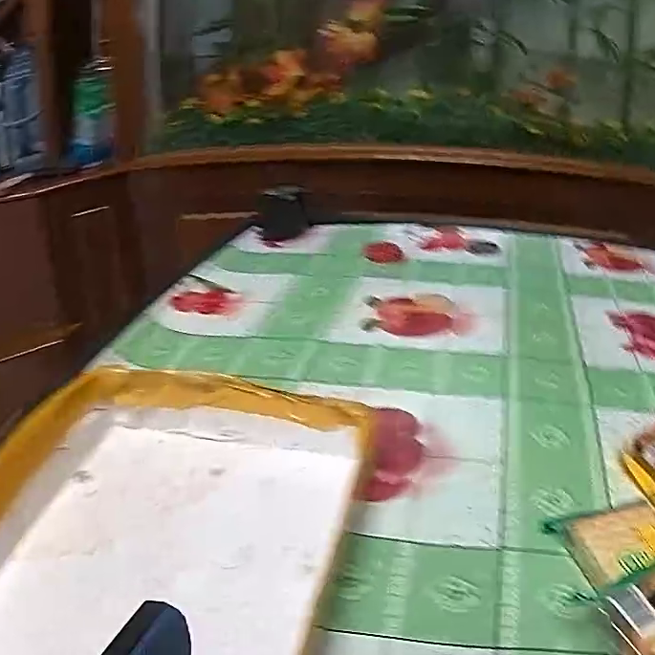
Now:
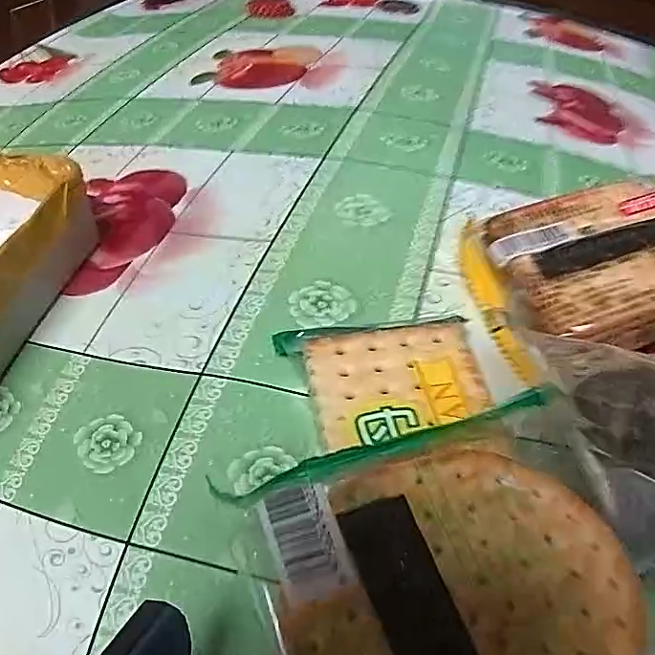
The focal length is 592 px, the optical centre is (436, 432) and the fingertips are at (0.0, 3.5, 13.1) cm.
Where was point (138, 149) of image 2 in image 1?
[357, 389]
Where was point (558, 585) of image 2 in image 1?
out of view
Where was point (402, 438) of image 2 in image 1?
[645, 566]
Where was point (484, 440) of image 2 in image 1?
out of view
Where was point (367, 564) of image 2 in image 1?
out of view
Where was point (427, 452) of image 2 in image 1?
out of view
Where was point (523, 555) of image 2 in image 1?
out of view
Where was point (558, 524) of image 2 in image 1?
out of view
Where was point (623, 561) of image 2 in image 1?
out of view
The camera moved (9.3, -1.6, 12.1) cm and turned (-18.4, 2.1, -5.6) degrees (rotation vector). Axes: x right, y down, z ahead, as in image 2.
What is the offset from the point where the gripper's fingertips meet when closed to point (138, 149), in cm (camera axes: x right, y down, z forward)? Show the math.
Same point in image 1: (357, 389)
Lens distortion: too large to triangulate
Estimated depth ≈ 24.5 cm
Right of the camera ≈ -15.0 cm
Down from the camera ≈ -14.2 cm
From the fingertips = (right, down, depth) - fingertips = (-15.0, -14.2, 24.5) - (0.0, 3.5, 13.1) = (-15.0, -17.7, 11.4) cm
If I closed now, would that point be between the fingertips? no
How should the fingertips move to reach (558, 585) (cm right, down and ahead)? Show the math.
Same point in image 1: out of view, so can't triangulate
Estimated depth ≈ 11.5 cm
Right of the camera ≈ 2.5 cm
Down from the camera ≈ 3.1 cm
From the fingertips = (right, down, depth) - fingertips = (2.5, 3.1, 11.5) - (0.0, 3.5, 13.1) = (2.5, -0.4, -1.6) cm
If I closed now, would that point be between the fingertips? maybe
